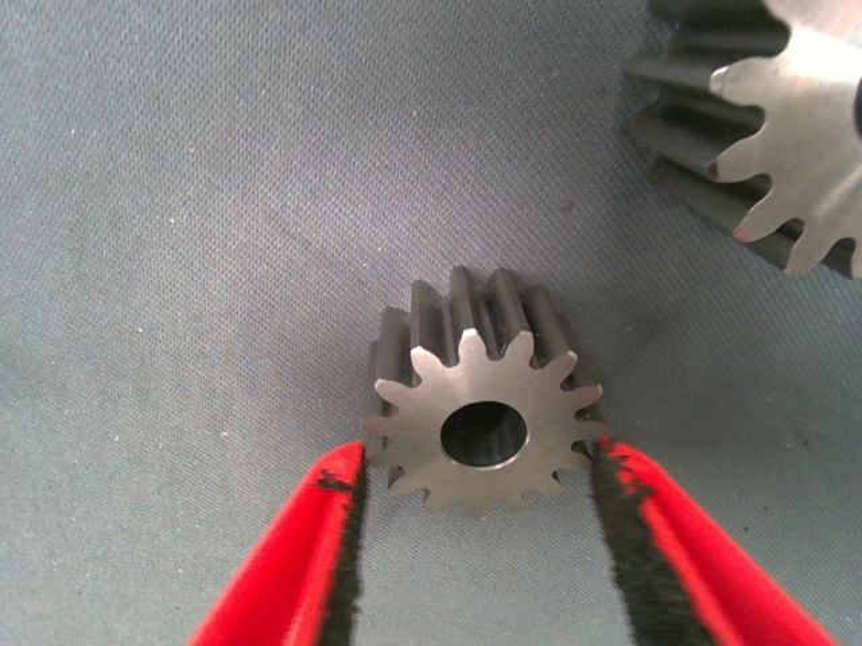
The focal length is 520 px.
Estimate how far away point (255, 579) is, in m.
0.062
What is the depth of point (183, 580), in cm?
14.1
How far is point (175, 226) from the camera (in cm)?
9.4
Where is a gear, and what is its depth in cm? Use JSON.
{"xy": [472, 423], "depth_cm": 9.6}
